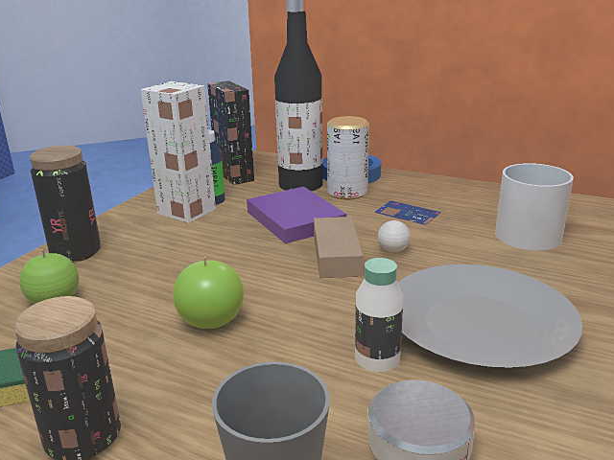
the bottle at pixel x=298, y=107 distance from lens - 0.96 m
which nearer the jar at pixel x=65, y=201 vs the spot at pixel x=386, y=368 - the spot at pixel x=386, y=368
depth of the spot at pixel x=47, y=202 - 0.77 m
